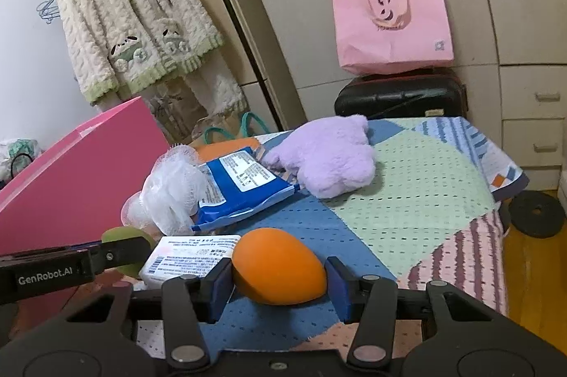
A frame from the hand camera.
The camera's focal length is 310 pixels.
With pixel x growing to the right, is the x of the purple plush minus the x of the blue pack negative or positive?
A) negative
B) positive
Answer:
B) positive
Which direction, left or right, in the image should the purple plush be carried to place it onto the blue pack?
A) right
B) left
Answer:
B) left
If the robot collected items in top-down order as shown in the photo, which of the purple plush or the egg-shaped orange foam sponge would be collected earlier?
A) the purple plush
B) the egg-shaped orange foam sponge
Answer:
A) the purple plush
